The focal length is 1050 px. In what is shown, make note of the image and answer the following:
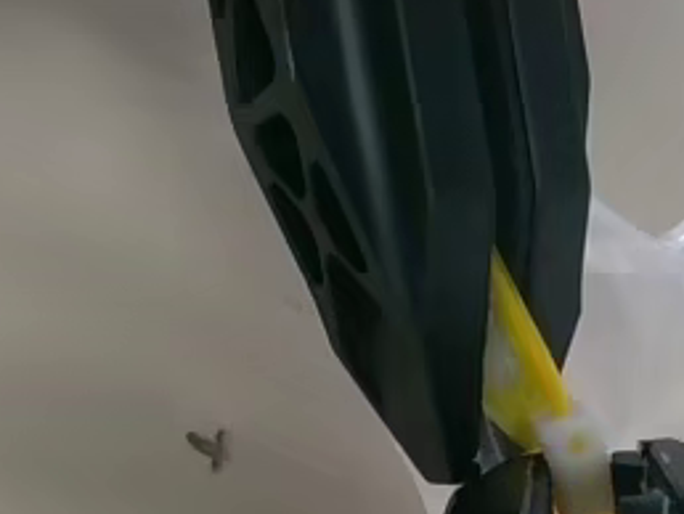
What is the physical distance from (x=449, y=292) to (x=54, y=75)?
0.11 metres

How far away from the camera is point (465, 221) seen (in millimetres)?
105

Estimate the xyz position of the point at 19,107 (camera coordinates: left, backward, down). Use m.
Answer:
(0.051, -0.183, -0.024)

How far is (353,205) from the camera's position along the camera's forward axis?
10.3cm

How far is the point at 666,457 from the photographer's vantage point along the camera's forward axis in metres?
0.08

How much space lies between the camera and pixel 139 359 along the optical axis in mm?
183

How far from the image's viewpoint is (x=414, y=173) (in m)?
0.10

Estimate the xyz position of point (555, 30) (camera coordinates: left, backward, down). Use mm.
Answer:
(-23, -115, -24)

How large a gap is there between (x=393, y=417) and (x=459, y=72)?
0.04 m

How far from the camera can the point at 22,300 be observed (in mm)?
174

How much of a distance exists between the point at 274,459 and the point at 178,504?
0.067 ft

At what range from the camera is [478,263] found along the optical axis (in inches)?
4.21

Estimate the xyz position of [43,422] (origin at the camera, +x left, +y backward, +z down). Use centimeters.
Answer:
(4.6, -17.1, 2.6)

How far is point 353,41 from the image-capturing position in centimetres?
10.2

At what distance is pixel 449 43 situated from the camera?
0.348 feet

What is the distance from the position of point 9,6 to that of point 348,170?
0.345 feet

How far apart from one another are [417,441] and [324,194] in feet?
0.10
